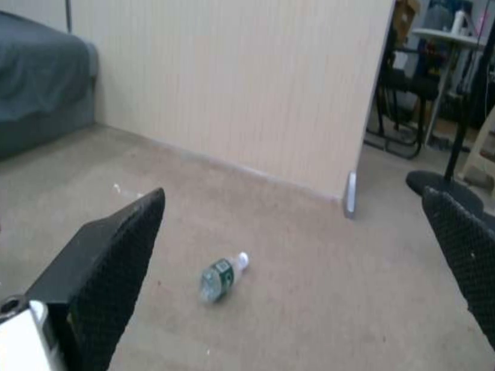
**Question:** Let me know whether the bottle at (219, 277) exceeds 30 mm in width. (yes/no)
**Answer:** yes

